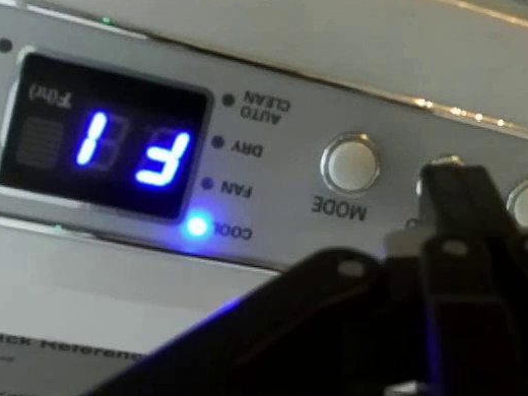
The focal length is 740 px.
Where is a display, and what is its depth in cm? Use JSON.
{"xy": [106, 126], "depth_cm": 16.7}
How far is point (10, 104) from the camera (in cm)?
16.2
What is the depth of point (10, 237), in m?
0.167
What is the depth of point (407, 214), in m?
0.188
